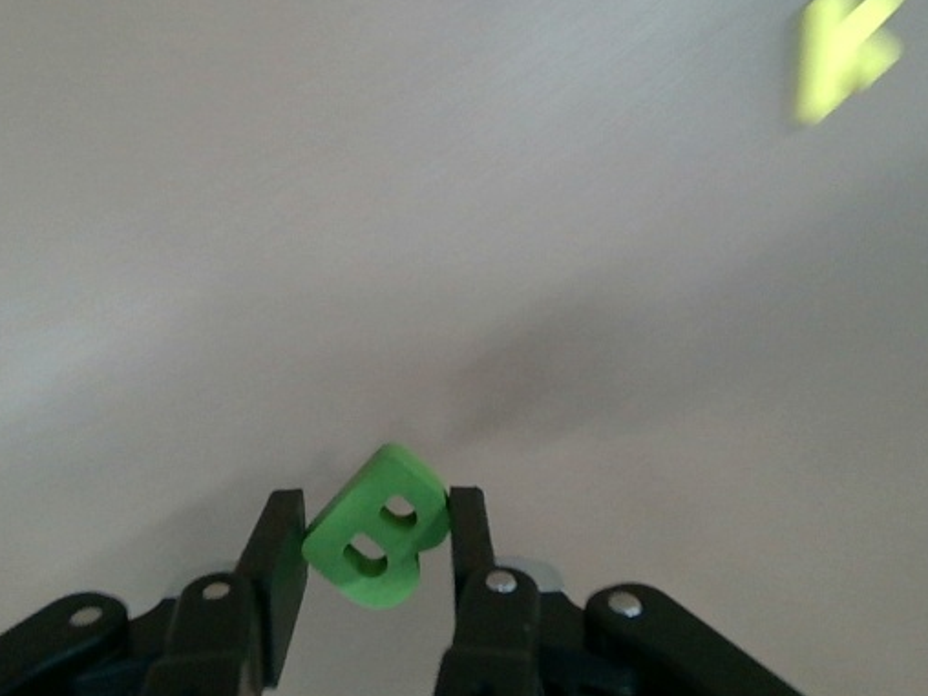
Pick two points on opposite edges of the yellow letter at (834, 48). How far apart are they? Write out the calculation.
Actual size: about 2.8 cm
Opposite edges: (797, 45), (899, 56)
Size in the image = sqrt((899 - 797)^2 + (56 - 45)^2) = 103 px
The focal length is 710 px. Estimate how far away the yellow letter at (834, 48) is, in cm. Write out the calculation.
Distance = focal length * actual size / size in the image = 710 * 2.8 / 103 = 19.3 cm
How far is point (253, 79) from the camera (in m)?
0.206
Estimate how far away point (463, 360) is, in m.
0.213
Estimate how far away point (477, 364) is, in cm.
21.2
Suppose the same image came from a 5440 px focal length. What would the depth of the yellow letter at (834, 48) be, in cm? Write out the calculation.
Distance = focal length * actual size / size in the image = 5440 * 2.8 / 103 = 147.9 cm
